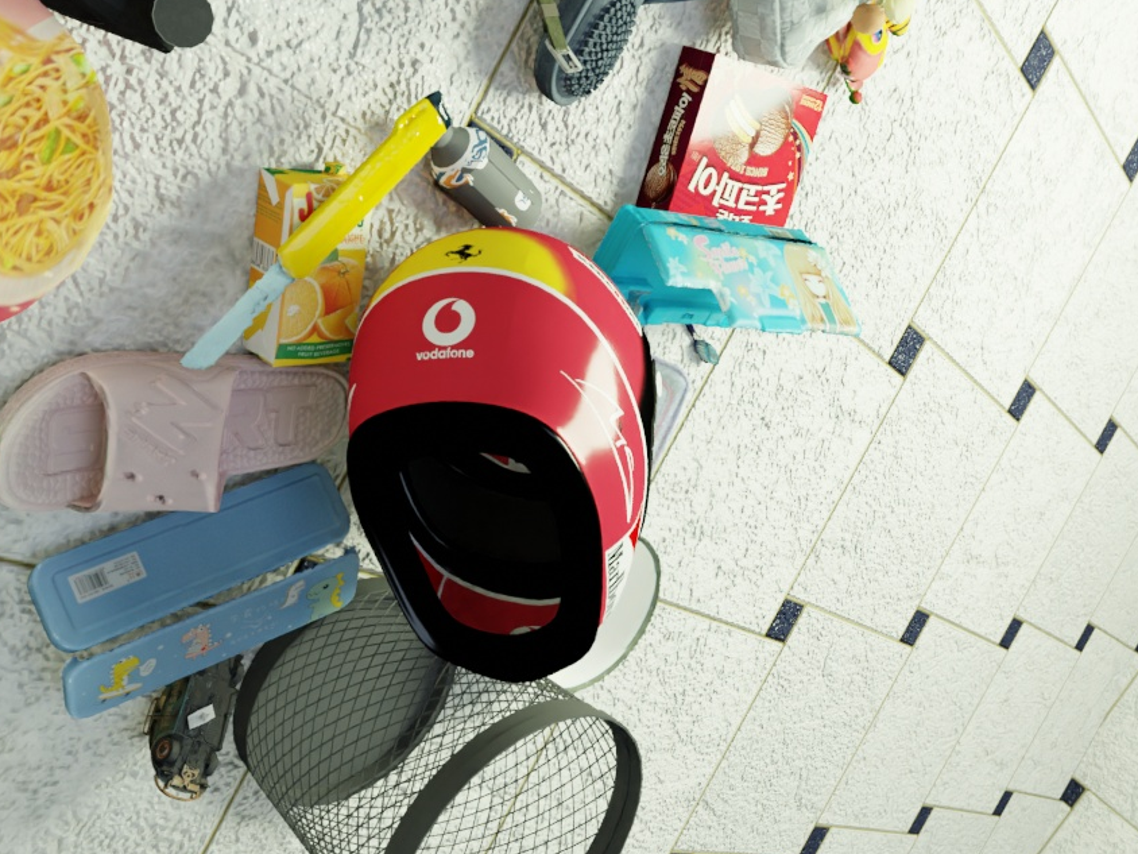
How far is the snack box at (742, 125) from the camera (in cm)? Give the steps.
Opposite edges: (756, 65), (711, 216)
Actual span across the view ≈ 12.9 cm
Apparent span = √((756 − 711)² + (216 − 65)²) = 158 px
Focal length ≈ 1240 px
Distance = focal length × actual span ÷ apparent span = 1240 × 12.9 ÷ 158 = 101.2 cm
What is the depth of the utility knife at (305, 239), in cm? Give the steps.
Opposite edges: (442, 104), (194, 369)
Actual span across the view ≈ 21.6 cm
Apparent span = √((442 − 194)² + (369 − 104)²) = 363 px
Distance = focal length × actual span ÷ apparent span = 1240 × 21.6 ÷ 363 = 73.8 cm
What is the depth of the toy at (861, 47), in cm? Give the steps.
Opposite edges: (905, 22), (853, 103)
Actual span across the view ≈ 8.3 cm
Apparent span = √((905 − 853)² + (103 − 22)²) = 96 px
Distance = focal length × actual span ÷ apparent span = 1240 × 8.3 ÷ 96 = 107.2 cm
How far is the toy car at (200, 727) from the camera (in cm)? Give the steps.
Opposite edges: (217, 663), (182, 800)
Actual span across the view ≈ 9.7 cm
Apparent span = √((217 − 182)² + (800 − 663)²) = 141 px
Distance = focal length × actual span ÷ apparent span = 1240 × 9.7 ÷ 141 = 85.3 cm
